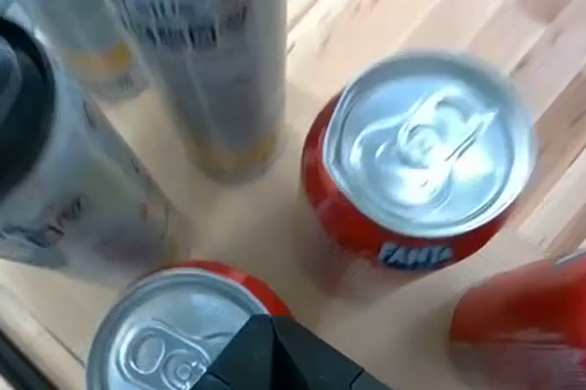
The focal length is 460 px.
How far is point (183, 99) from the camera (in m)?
0.167
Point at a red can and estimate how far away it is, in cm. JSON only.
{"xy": [417, 162], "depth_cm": 12.2}
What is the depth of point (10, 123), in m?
0.101
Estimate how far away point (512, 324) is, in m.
0.163
